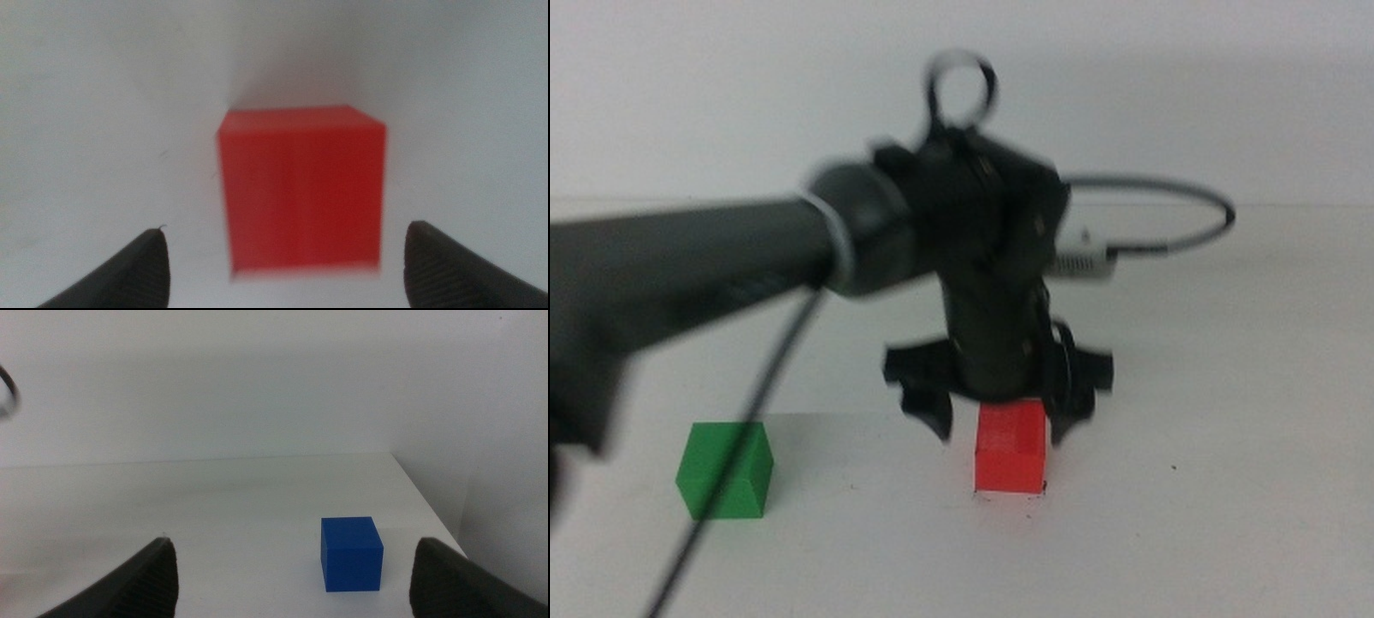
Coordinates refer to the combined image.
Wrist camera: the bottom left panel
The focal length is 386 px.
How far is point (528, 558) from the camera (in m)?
0.535
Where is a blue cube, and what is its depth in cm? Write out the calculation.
Pixel: (351, 554)
Edges: (351, 517), (353, 591)
Size in the image = √((353 − 351)² + (591 − 517)²) = 74 px
Real size ≈ 6.8 cm
Depth = focal length × real size / size in the image = 386 × 6.8 / 74 = 35.5 cm
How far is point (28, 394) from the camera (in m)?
0.607
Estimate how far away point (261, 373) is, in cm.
59.8
